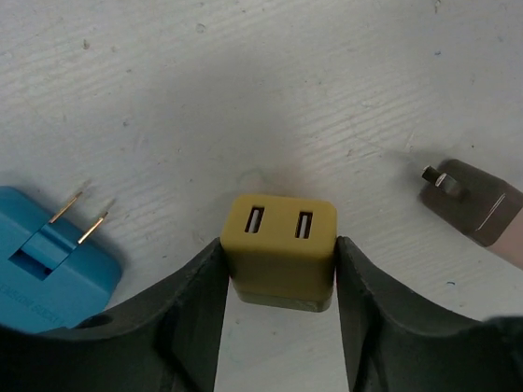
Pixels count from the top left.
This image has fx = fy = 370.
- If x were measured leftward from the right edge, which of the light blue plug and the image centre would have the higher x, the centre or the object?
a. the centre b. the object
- b
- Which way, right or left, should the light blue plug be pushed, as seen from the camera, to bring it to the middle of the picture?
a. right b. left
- a
